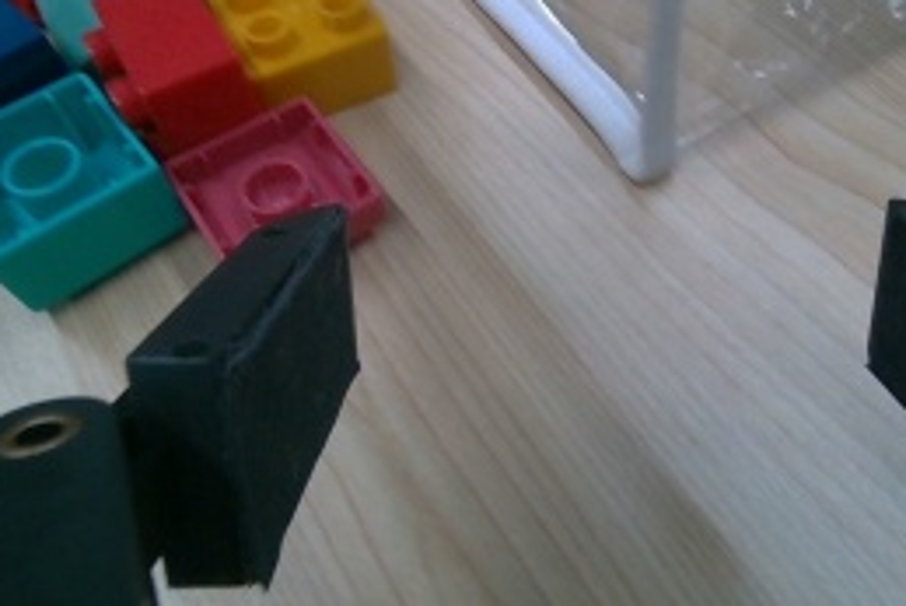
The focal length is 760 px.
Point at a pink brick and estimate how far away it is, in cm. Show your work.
Position in the image: (278, 180)
Opposite edges: (202, 234), (355, 157)
Apparent size = √((355 − 202)² + (234 − 157)²) = 171 px
True size ≈ 3.2 cm
Distance = focal length × true size / apparent size = 760 × 3.2 / 171 = 14.2 cm
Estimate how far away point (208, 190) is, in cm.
14.9
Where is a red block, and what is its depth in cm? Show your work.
Position in the image: (176, 50)
Opposite edges: (109, 90), (224, 32)
Apparent size = √((224 − 109)² + (90 − 32)²) = 129 px
True size ≈ 2.4 cm
Distance = focal length × true size / apparent size = 760 × 2.4 / 129 = 14.1 cm
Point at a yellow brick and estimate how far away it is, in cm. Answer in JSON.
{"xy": [295, 19], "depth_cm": 16.5}
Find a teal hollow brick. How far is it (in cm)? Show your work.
Position in the image: (43, 183)
Opposite edges: (3, 109), (104, 277)
Apparent size = √((104 − 3)² + (277 − 109)²) = 196 px
True size ≈ 3.5 cm
Distance = focal length × true size / apparent size = 760 × 3.5 / 196 = 13.6 cm
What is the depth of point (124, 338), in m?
0.14
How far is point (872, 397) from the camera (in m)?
0.14
